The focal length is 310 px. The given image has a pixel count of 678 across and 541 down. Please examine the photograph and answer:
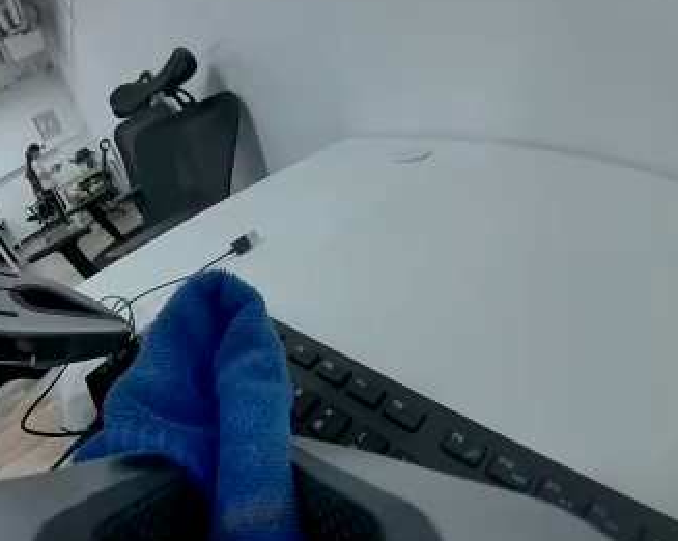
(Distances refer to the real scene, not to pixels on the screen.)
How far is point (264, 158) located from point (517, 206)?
0.780 meters

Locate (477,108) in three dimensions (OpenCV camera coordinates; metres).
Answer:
(0.210, -0.230, 0.439)

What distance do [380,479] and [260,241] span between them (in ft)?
0.981

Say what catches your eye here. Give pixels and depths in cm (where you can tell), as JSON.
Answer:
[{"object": "keys", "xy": [523, 486]}, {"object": "cloth", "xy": [214, 382], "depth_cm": 9.1}]

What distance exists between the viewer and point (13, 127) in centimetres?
285.0

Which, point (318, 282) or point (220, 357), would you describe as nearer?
point (220, 357)

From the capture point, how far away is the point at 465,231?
0.927 feet

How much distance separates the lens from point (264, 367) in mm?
95

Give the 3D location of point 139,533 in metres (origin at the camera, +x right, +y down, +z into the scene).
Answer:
(-0.043, 0.064, 0.051)

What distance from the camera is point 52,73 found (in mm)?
2982

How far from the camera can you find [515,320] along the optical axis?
0.194 meters

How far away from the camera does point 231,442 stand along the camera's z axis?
80mm

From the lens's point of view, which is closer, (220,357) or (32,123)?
(220,357)

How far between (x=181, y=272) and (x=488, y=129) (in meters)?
0.465

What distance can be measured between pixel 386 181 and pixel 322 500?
1.260 ft

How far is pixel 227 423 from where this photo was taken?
0.083m

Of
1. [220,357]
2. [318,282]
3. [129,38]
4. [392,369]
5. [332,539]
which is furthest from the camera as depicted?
[129,38]

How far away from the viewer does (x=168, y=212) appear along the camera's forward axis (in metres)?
1.003
